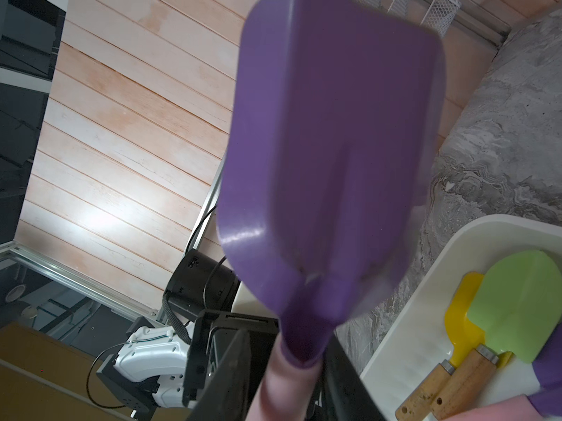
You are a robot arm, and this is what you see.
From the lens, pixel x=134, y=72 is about 0.592 m away.
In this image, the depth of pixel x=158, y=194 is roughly 0.650 m.
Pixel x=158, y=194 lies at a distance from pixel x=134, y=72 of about 0.288 m.
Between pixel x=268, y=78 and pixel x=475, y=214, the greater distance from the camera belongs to pixel x=475, y=214.
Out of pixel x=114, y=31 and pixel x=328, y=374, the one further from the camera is pixel x=114, y=31.
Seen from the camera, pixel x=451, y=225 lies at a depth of 0.373 m.
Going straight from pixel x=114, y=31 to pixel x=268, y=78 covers 0.753 m.
